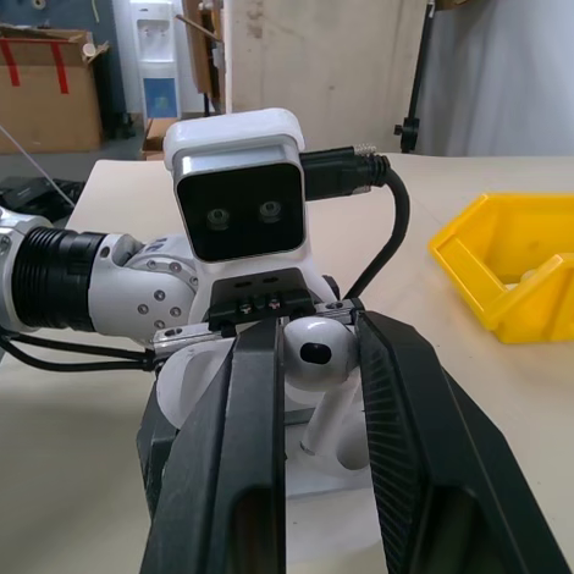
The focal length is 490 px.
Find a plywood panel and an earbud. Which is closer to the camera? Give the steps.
Plywood panel: pixel (315, 67), depth ≈ 97.2 cm
Earbud: pixel (320, 354), depth ≈ 10.0 cm
Compare the depths: 10.0 < 97.2
Answer: earbud
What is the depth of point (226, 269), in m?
0.175
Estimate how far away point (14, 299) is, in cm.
25.1
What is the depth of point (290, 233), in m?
0.167
